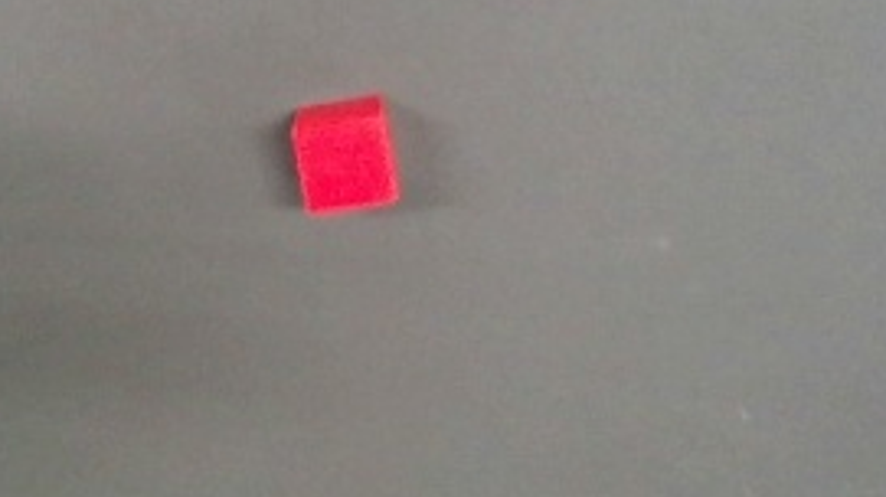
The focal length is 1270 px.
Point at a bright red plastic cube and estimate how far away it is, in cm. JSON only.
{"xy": [341, 138], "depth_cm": 49.9}
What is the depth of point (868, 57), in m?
0.501
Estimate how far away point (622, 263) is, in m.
0.528
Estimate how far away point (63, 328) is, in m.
0.549
